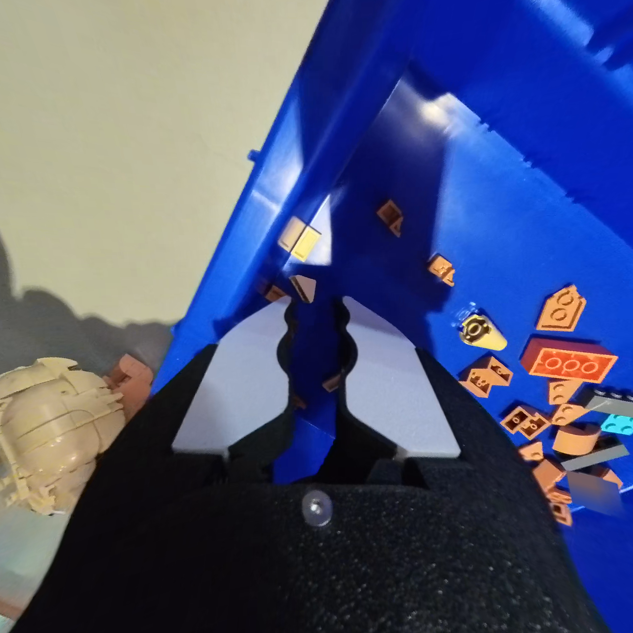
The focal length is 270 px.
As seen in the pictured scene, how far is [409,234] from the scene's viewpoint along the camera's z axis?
0.126 m

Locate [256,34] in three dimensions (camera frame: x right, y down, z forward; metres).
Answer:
(-0.023, -0.108, 0.105)

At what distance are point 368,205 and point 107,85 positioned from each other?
12.6 centimetres

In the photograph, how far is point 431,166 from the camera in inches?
4.47

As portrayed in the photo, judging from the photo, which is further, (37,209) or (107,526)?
(37,209)

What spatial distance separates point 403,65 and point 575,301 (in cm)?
12.6

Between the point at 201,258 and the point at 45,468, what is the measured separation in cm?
12.6

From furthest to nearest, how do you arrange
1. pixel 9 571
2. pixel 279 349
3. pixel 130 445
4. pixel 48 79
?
pixel 9 571, pixel 48 79, pixel 279 349, pixel 130 445

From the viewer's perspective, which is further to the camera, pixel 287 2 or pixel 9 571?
pixel 9 571

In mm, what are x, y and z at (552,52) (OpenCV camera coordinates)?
(56, -62, 64)

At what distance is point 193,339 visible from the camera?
111mm

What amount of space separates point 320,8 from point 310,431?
0.210m

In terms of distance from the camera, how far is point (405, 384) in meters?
0.081

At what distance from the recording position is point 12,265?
6.77 inches

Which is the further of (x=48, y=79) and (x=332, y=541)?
(x=48, y=79)

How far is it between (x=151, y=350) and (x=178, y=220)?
9.5 cm

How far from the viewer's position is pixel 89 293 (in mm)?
173

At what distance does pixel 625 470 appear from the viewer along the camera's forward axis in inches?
6.62

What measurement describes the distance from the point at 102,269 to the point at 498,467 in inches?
8.17

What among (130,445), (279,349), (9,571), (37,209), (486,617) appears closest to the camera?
(486,617)

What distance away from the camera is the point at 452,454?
0.207 feet

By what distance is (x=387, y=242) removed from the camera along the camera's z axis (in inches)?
5.10

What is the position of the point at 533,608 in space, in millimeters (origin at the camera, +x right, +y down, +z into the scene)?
(32, 43, 40)
